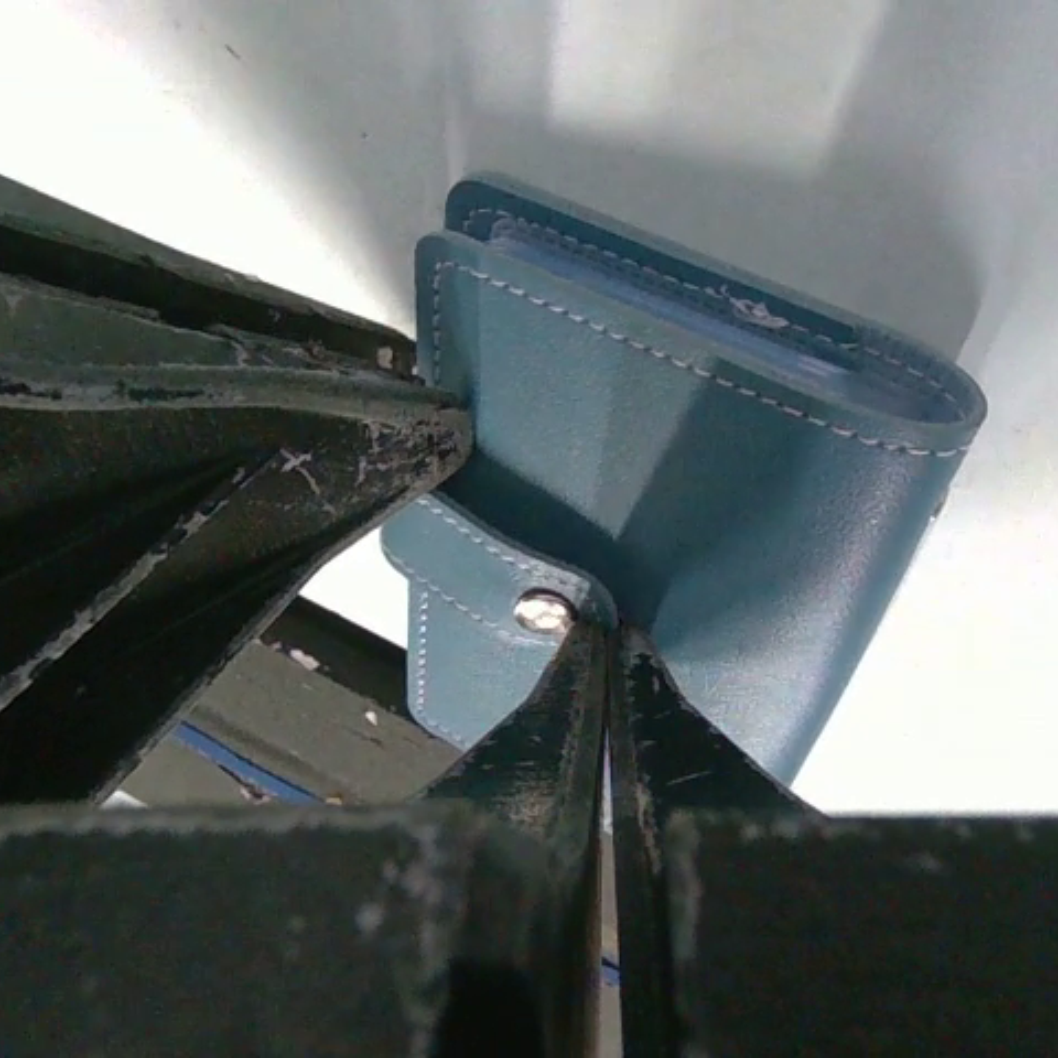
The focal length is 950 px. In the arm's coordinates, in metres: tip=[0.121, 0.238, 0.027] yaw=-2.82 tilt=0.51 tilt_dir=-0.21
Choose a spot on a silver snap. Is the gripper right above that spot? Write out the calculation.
Silver snap: at (543, 611)
Where the gripper would land: (649, 584)
Offset right in the image ≈ -0.010 m
Offset up in the image ≈ 0.005 m (as if seen from straight overhead; perspective puts the point's pixel below the landing spot)
Image right, in the arm's axes = (cos(yaw), sin(yaw)) = (cos(-2.82), sin(-2.82)) = (-0.949, -0.316)
Image up, in the arm's axes = (-sin(yaw), cos(yaw)) = (0.316, -0.949)
Move = offset right * image right + offset up * image up = -0.010 * (-0.949, -0.316) + 0.005 * (0.316, -0.949) = (0.011, -0.002) m
Goal = tip + move = (0.121, 0.238) + (0.011, -0.002) = (0.132, 0.236) m
Length of the move = sqrt(0.011^2 + (-0.002)^2) = 0.011 m
Lined up (within 0.02 m)? 0.011 < 0.02, so yes
